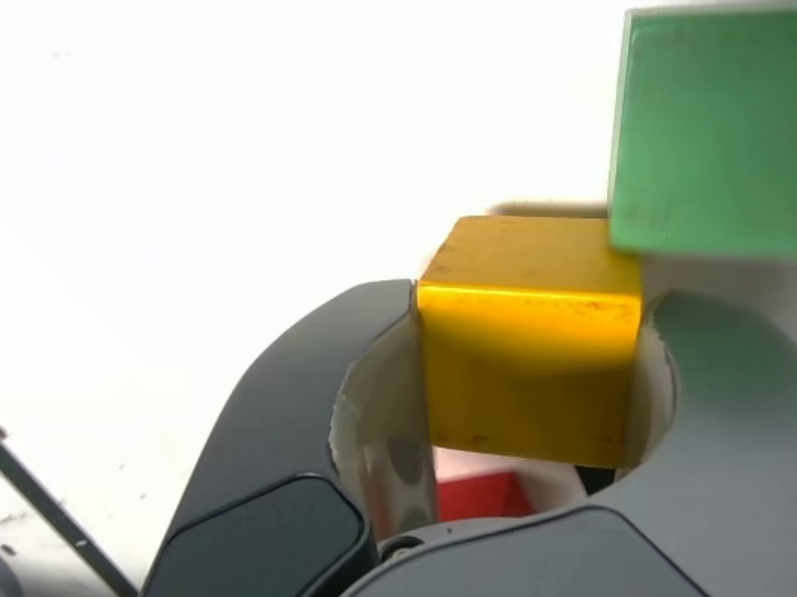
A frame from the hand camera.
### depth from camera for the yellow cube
It's roughly 0.104 m from the lens.

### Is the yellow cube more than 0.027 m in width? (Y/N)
Y

